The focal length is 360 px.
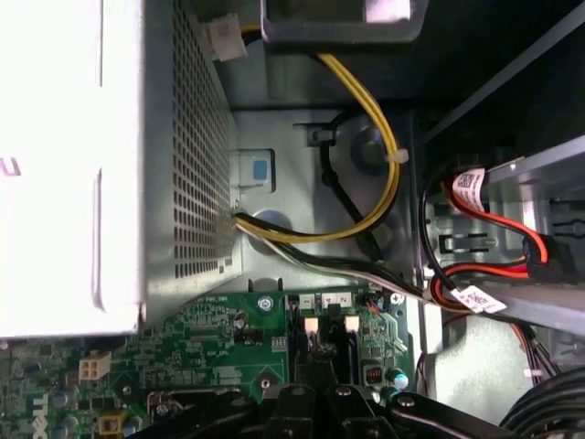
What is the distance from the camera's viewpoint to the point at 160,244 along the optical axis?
0.233 ft

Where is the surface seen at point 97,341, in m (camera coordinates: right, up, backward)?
(-0.106, -0.064, -0.196)

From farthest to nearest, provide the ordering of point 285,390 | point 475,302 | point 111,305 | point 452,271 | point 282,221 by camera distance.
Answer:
point 282,221 → point 452,271 → point 475,302 → point 285,390 → point 111,305

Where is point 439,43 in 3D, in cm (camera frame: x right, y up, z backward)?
(6.1, 7.4, -14.7)

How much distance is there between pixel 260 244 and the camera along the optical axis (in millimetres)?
215

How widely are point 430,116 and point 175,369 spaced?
208 mm

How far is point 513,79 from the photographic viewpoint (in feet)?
0.433

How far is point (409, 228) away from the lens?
21.7cm

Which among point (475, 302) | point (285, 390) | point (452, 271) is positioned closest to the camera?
point (285, 390)

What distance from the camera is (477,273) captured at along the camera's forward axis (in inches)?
6.50

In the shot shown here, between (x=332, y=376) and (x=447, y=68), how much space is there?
147 millimetres

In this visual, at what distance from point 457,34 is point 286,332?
0.532ft

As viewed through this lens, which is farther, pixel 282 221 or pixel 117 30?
pixel 282 221

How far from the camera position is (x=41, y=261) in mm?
61

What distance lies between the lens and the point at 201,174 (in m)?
0.114

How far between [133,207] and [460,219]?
19.8cm

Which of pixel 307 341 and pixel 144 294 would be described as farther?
pixel 307 341

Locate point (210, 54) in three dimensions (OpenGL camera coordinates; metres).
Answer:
(-0.030, 0.063, -0.133)

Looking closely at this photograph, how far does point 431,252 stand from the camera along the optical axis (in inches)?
5.78

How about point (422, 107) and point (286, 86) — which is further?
point (422, 107)

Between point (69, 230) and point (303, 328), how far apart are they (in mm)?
150

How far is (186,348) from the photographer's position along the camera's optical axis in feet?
0.653

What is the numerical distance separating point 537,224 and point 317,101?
0.494 ft
